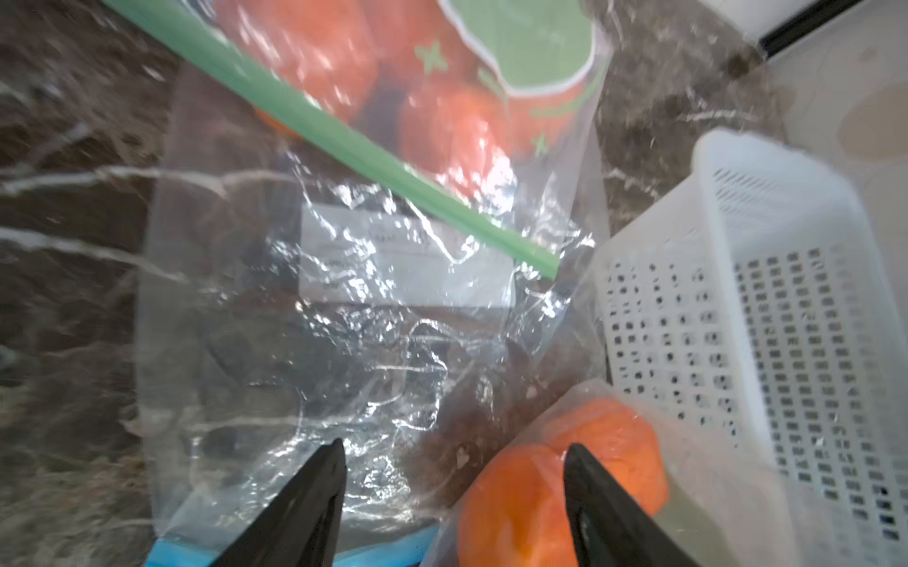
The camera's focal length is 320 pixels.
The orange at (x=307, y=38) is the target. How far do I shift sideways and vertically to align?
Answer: Left: 50mm; up: 109mm
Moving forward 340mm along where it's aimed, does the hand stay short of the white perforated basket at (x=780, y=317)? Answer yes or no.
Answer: No
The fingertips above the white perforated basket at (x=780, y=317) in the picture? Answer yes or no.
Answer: No
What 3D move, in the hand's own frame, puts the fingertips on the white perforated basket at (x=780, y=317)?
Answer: Right: 310mm; down: 74mm; forward: 189mm
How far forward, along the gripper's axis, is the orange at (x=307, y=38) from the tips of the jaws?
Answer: 72mm
